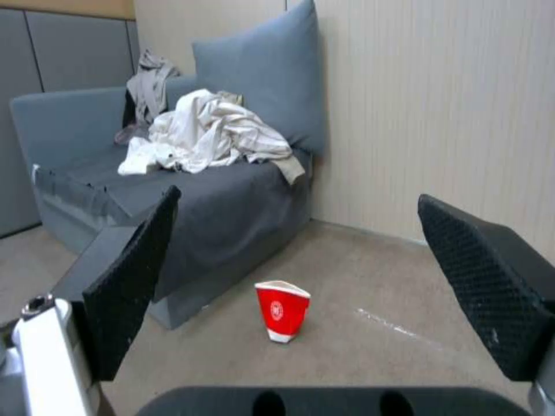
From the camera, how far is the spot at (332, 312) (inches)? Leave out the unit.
31.4
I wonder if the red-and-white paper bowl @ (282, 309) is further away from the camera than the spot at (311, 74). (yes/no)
no
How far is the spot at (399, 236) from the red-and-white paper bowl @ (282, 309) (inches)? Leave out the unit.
24.3
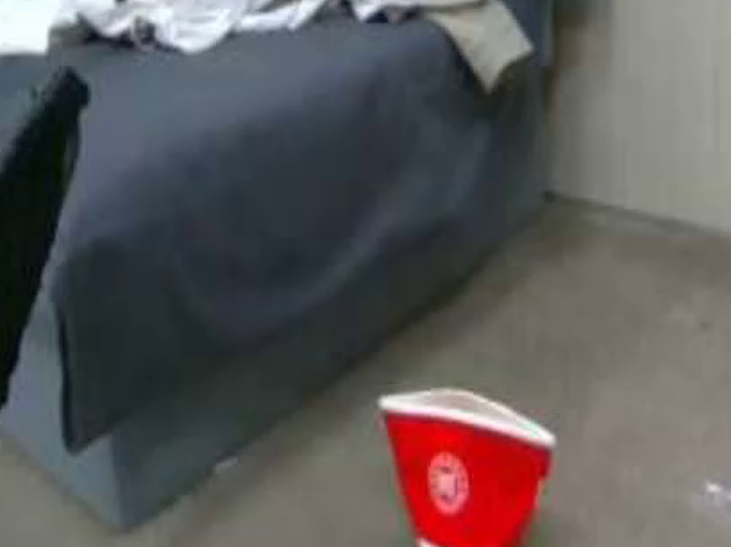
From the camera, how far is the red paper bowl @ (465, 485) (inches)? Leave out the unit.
28.4
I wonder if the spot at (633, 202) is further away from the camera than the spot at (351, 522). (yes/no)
yes
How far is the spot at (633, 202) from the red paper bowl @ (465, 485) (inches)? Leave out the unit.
24.4
